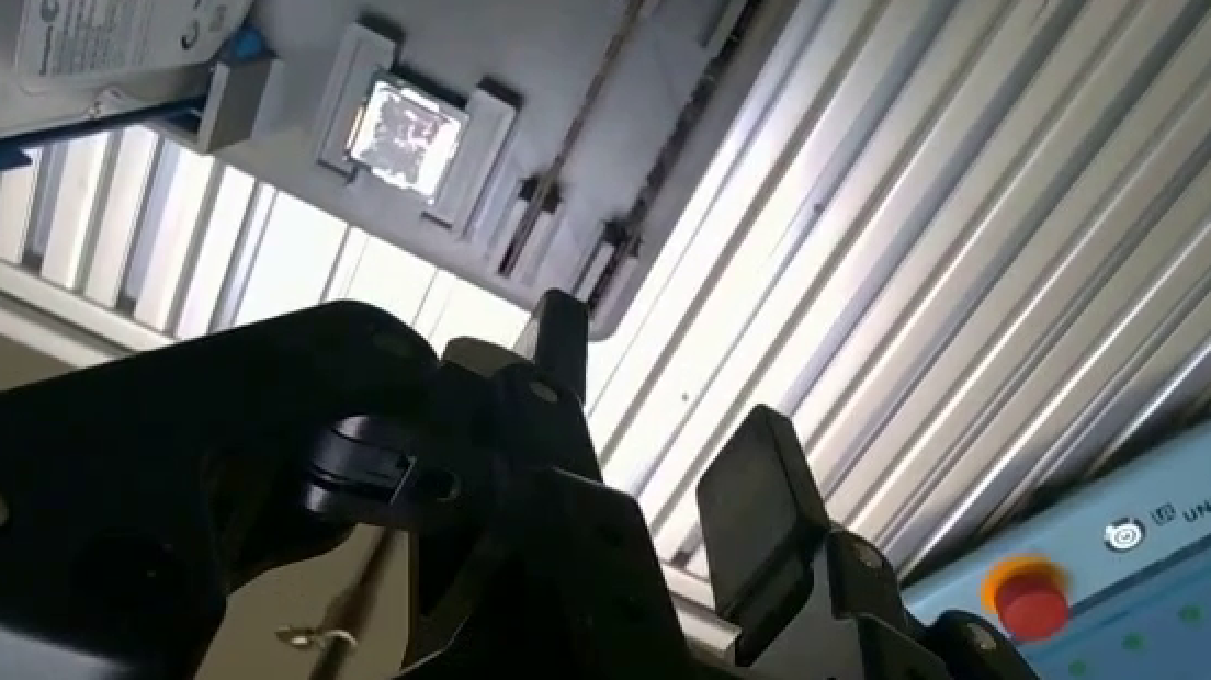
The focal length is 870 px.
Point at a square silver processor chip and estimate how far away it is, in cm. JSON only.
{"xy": [406, 130], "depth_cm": 31.9}
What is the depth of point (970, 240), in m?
0.35
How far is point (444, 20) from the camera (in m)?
0.31
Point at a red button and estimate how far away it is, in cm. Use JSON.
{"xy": [1032, 606], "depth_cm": 37.5}
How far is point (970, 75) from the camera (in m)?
0.32
